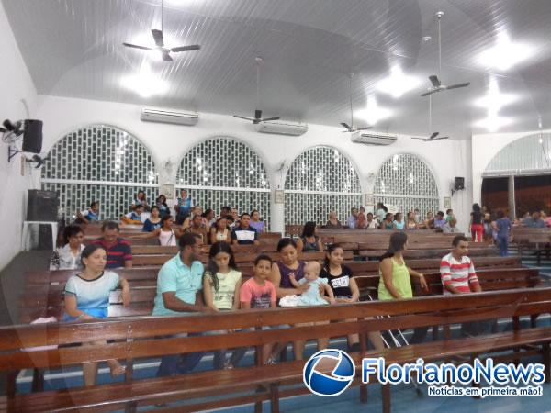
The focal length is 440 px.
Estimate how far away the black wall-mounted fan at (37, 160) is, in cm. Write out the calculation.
Endpoints: (25, 159), (49, 158)
True size: about 37.5 cm
Size in pixels = sqrt((49 - 25)^2 + (159 - 158)^2) = 24 px
Distance = focal length * true size / size in pixels = 440 * 37.5 / 24 = 687.5 cm
